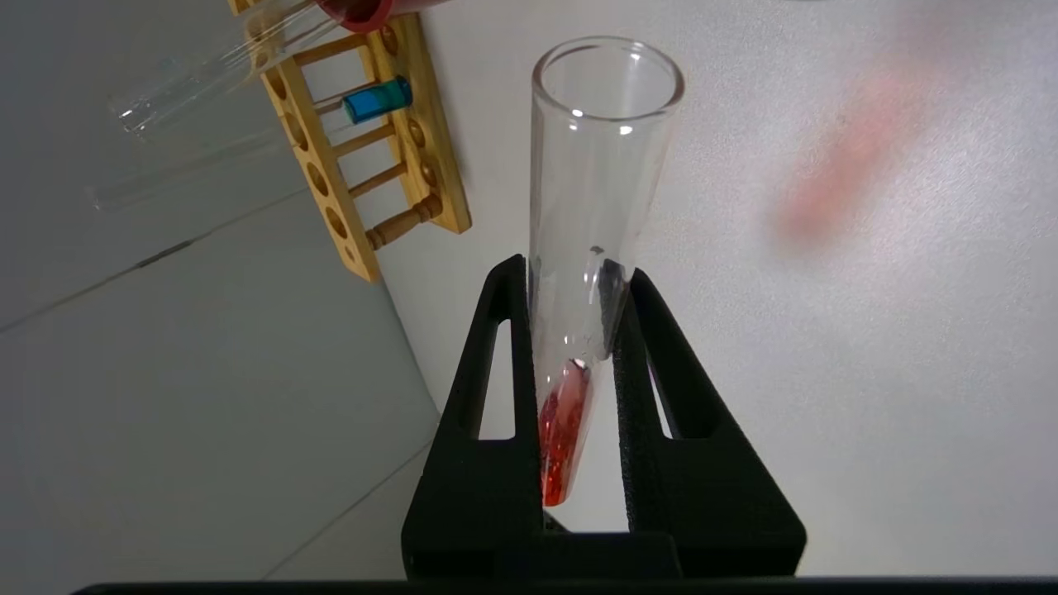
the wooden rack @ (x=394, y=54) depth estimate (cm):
32.6
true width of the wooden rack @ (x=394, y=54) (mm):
93
